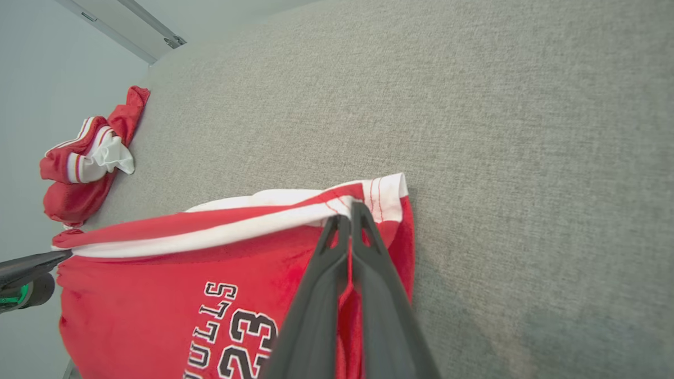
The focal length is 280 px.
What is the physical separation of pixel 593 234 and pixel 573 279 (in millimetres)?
19

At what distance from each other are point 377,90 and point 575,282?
0.144 m

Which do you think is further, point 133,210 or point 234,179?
point 133,210

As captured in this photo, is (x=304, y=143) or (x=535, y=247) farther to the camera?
(x=304, y=143)

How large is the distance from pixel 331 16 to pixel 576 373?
11.37 inches

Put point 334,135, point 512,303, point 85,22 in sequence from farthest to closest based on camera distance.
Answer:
point 85,22 > point 334,135 > point 512,303

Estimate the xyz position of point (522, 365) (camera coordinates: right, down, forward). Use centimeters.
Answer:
(6.9, 6.6, 10.0)

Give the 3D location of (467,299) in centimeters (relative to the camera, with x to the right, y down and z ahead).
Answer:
(5.6, 4.7, 11.6)

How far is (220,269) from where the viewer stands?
0.163 m

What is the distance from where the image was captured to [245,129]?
0.244 meters

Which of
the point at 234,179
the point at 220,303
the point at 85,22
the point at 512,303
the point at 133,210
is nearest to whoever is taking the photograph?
the point at 512,303

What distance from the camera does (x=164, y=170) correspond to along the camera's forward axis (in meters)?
0.298

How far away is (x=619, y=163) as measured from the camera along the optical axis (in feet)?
0.347

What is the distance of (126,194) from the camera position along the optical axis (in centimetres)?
33.7

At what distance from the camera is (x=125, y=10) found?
82.1 centimetres

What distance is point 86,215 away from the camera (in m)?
0.364

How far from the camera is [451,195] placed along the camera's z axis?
0.440 ft

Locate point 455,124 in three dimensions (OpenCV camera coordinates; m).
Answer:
(0.063, -0.034, 0.146)

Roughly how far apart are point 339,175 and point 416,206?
0.053 m

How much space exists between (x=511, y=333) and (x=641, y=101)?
11.0cm

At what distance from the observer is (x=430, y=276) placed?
0.127 m

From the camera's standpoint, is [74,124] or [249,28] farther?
[74,124]

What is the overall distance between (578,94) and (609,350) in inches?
4.15
